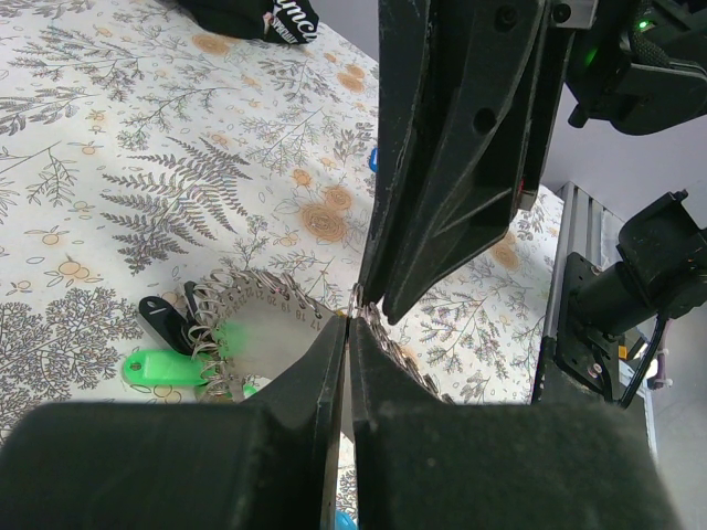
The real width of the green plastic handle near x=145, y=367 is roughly 0.019 metres.
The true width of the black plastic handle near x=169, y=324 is 0.016 metres.
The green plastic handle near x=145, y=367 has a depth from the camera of 0.237 metres.
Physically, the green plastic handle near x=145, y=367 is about 0.041 metres in length.
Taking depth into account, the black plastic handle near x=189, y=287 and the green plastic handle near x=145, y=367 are 0.056 metres apart.
